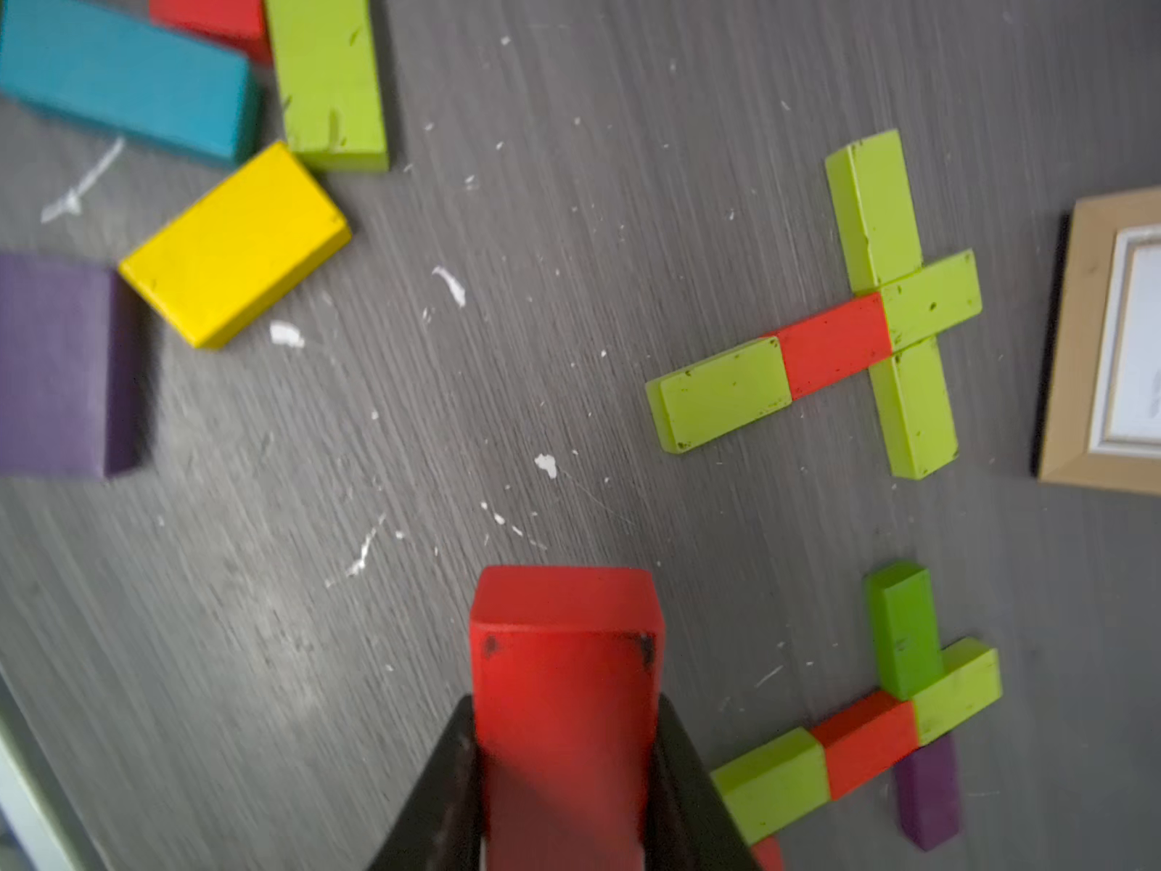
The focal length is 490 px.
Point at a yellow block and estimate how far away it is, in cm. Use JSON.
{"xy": [257, 234], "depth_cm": 15.5}
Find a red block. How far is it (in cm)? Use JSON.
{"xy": [567, 630], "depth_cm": 7.0}
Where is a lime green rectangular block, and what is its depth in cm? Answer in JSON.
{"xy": [770, 784], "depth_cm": 22.4}
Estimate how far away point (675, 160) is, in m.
0.206
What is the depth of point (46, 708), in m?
0.160
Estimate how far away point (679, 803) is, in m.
0.067
